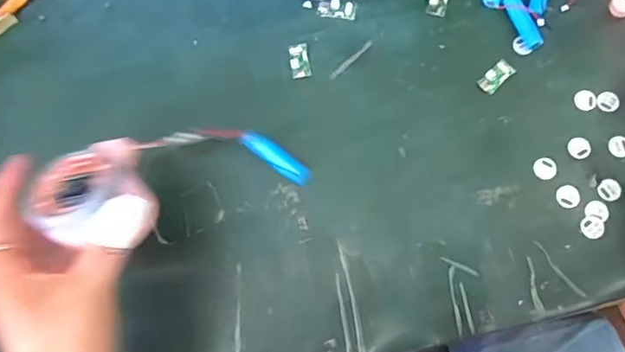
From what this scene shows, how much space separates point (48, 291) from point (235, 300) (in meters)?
0.127

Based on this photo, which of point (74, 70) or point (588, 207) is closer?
point (588, 207)

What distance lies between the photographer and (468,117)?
41.5cm

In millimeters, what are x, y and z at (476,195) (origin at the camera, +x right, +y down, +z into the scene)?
(128, 15, 404)

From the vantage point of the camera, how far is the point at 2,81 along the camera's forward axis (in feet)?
1.547

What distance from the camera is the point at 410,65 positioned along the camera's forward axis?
429mm

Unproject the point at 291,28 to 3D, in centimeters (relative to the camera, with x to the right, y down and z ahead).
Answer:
(-1.7, -12.7, 45.2)

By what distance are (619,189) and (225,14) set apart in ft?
1.149

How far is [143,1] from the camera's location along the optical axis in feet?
1.556

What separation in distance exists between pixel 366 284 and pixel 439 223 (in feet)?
0.232

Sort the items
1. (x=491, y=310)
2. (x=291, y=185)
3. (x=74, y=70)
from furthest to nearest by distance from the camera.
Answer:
(x=74, y=70) > (x=291, y=185) > (x=491, y=310)

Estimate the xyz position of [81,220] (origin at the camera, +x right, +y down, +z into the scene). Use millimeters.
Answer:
(-138, 26, 349)

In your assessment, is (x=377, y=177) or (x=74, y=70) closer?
(x=377, y=177)

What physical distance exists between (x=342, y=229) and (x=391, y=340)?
8.7 cm

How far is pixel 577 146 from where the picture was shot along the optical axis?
0.396 metres

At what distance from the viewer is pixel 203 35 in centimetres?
46.0

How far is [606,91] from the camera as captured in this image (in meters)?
0.401

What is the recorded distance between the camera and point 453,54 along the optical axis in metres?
0.425

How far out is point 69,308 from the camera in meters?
0.338

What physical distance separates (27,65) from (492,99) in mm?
388

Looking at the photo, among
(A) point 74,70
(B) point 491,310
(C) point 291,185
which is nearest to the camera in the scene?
(B) point 491,310

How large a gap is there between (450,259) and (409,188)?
0.062 meters

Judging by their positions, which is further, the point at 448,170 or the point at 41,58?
the point at 41,58
